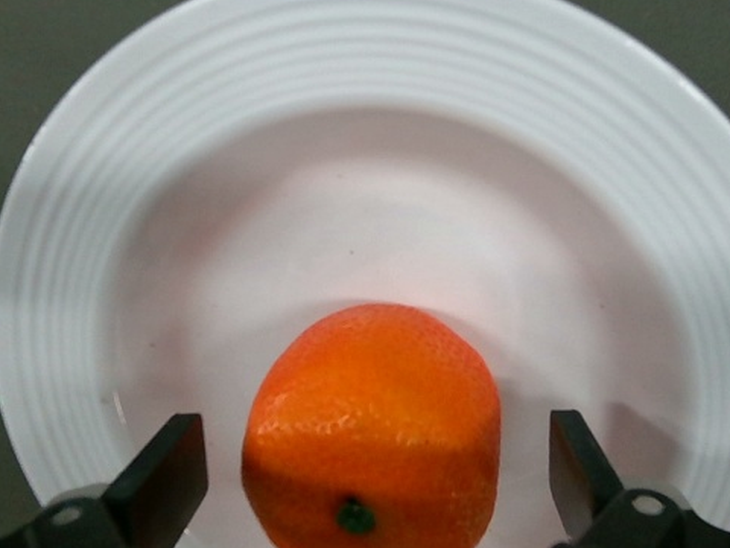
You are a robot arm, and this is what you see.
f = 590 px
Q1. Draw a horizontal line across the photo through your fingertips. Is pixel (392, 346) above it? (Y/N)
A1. Y.

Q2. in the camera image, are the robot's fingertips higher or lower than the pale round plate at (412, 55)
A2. Lower.

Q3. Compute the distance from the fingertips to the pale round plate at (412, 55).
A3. 106 millimetres.

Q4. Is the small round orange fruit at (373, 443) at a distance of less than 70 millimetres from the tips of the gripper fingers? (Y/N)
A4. Y.

